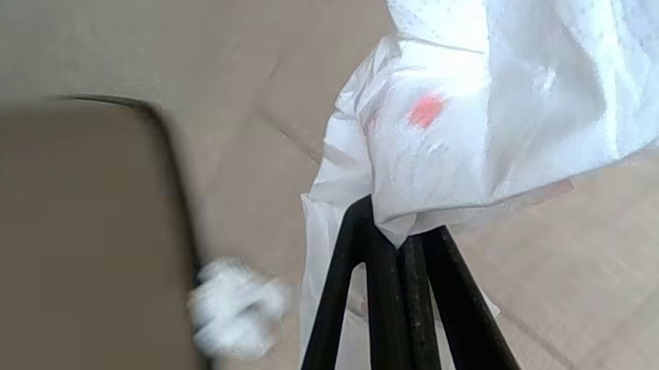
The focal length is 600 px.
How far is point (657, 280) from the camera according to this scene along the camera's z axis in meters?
0.237

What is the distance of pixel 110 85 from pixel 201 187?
8.9 centimetres

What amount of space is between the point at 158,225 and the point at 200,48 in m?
0.103

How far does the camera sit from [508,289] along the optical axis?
0.264 meters

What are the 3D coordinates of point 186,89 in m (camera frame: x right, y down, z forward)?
(-0.082, -0.054, 0.347)

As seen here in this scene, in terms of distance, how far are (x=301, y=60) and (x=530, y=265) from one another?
151 millimetres

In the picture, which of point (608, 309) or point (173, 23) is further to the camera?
point (173, 23)

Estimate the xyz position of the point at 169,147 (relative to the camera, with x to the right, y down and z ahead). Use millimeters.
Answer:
(-95, -22, 358)

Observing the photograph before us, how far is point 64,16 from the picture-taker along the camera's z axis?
0.389 m

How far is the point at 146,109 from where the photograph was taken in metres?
0.358

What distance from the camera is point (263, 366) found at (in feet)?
1.164

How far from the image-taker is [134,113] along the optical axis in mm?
347

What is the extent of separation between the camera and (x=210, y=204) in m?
0.354

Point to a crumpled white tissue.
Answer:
(541,77)

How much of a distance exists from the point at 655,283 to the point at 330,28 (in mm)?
187

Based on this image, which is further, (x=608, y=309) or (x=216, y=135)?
(x=216, y=135)

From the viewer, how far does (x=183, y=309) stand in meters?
0.364
